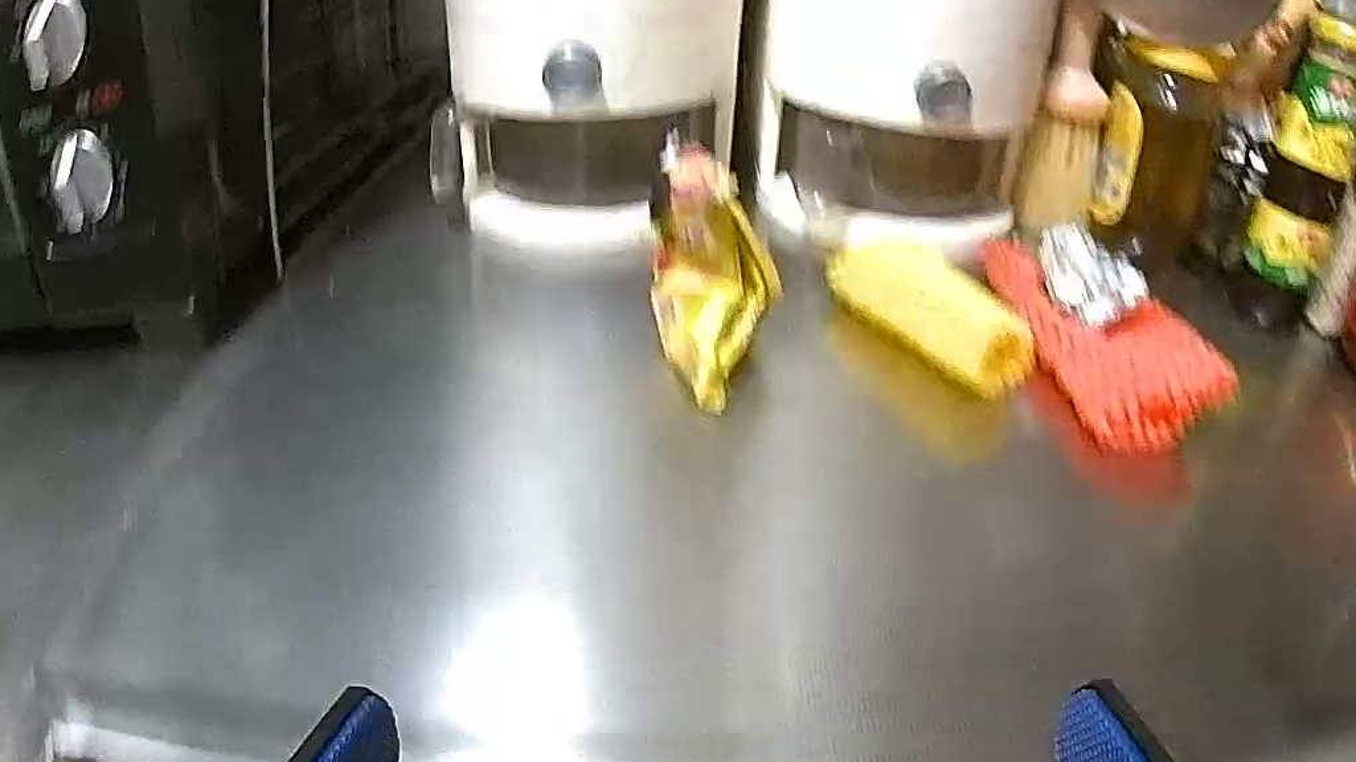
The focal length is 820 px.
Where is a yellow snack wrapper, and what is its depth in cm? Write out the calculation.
Location: (713, 270)
Edge pixels: (715, 159), (715, 413)
Apparent span = 413 − 159 = 254 px
Physical span ≈ 9.2 cm
Distance = focal length × physical span / apparent span = 820 × 9.2 / 254 = 29.7 cm
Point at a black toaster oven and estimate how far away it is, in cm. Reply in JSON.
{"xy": [81, 91], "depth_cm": 22.7}
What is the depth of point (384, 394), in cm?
29.4
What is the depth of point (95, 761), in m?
0.161
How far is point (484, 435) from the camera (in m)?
0.277
